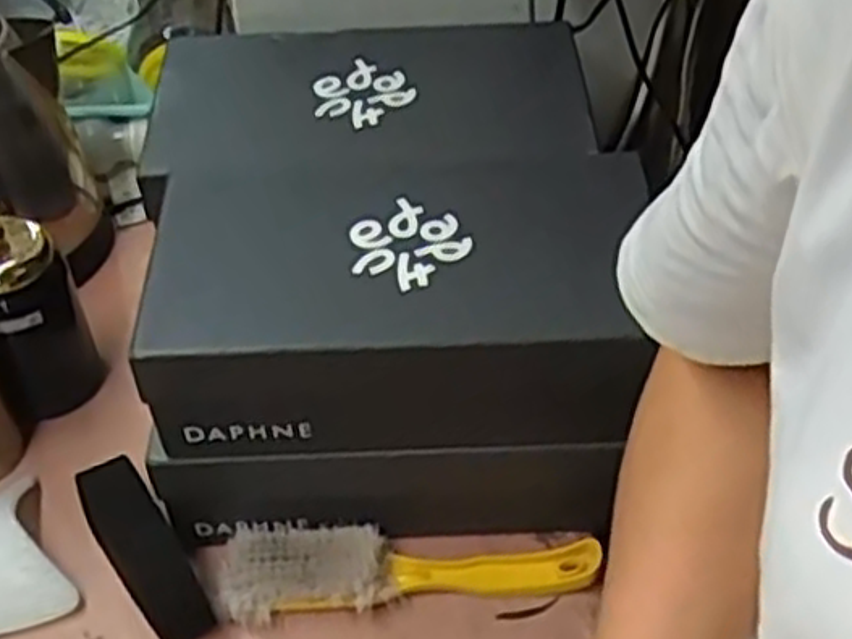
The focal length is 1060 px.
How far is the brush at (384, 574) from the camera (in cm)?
67.0
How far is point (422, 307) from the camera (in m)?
0.600
